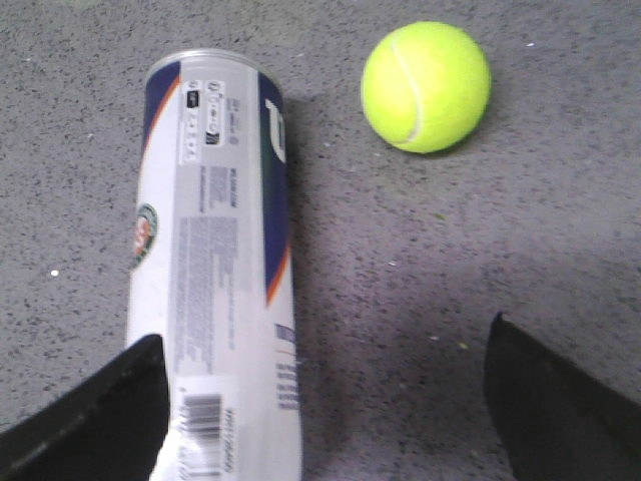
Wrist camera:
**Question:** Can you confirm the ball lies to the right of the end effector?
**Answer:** Yes

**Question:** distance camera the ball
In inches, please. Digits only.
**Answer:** 9.5

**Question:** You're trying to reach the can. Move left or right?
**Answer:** left

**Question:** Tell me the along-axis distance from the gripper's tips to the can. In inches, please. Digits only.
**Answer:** 3.5

